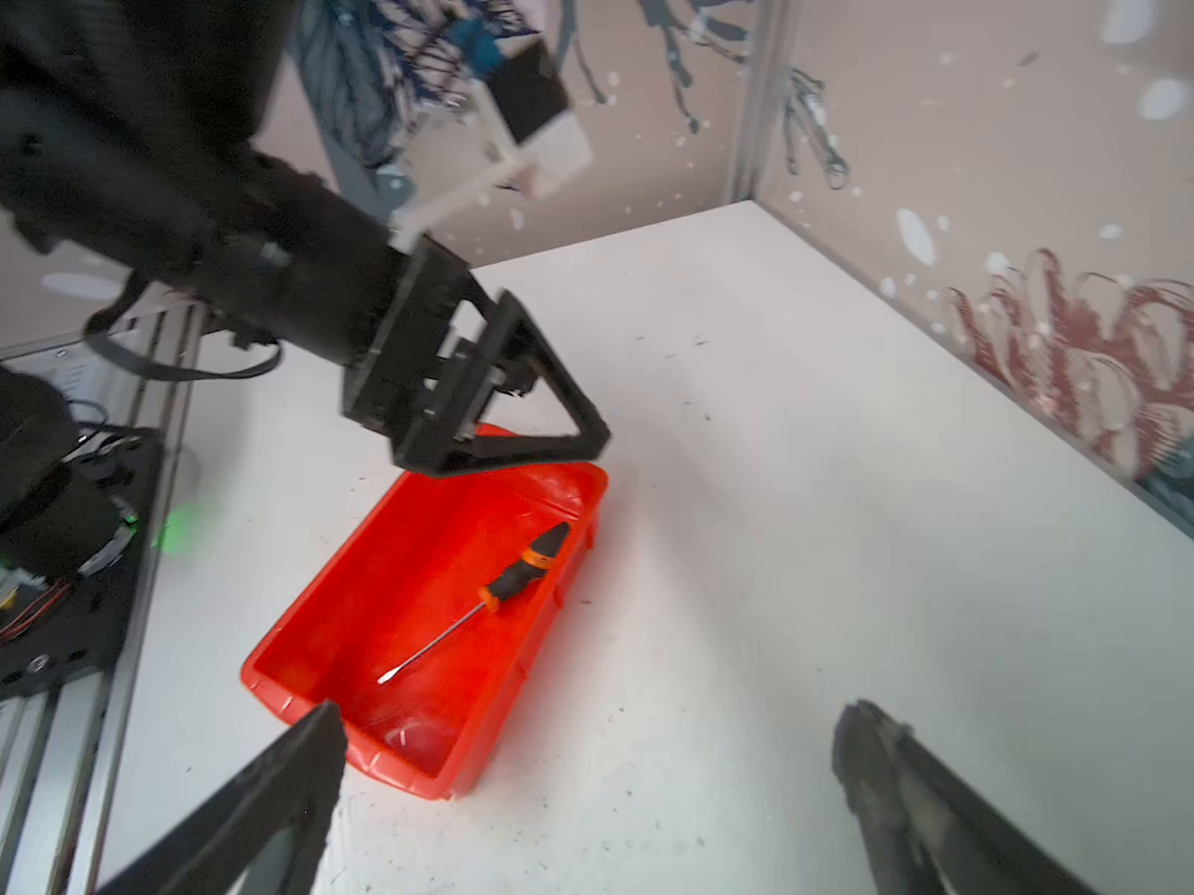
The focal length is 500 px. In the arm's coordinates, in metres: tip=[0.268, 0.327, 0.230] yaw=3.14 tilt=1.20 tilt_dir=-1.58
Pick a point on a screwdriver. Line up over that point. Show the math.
Screwdriver: at (491, 599)
Where the gripper would land: (588, 854)
Error right in the image ≈ -0.063 m
Error up in the image ≈ 0.123 m
Image right, in the arm's axes = (cos(yaw), sin(yaw)) = (cos(3.14), sin(3.14)) = (-1.000, 0.002)
Image up, in the arm's axes = (-sin(yaw), cos(yaw)) = (-0.002, -1.000)
Move = error right · image right + error up · image up = -0.063 · (-1.000, 0.002) + 0.123 · (-0.002, -1.000) = (0.063, -0.123) m
New position = tip + move = (0.268, 0.327) + (0.063, -0.123) = (0.331, 0.204) m
Length of the move = √(0.063² + (-0.123)²) = 0.138 m
Lined up already (within 0.02 m)? 0.138 ≥ 0.02, so no
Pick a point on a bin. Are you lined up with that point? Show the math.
Bin: at (393, 580)
Where the gripper would land: (588, 854)
Error right in the image ≈ -0.136 m
Error up in the image ≈ 0.144 m
Image right, in the arm's axes = (cos(yaw), sin(yaw)) = (cos(3.14), sin(3.14)) = (-1.000, 0.002)
Image up, in the arm's axes = (-sin(yaw), cos(yaw)) = (-0.002, -1.000)
Move = error right · image right + error up · image up = -0.136 · (-1.000, 0.002) + 0.144 · (-0.002, -1.000) = (0.136, -0.144) m
New position = tip + move = (0.268, 0.327) + (0.136, -0.144) = (0.404, 0.183) m
Length of the move = √(0.136² + (-0.144)²) = 0.198 m
Lined up (within 0.02 m)? 0.198 ≥ 0.02, so no
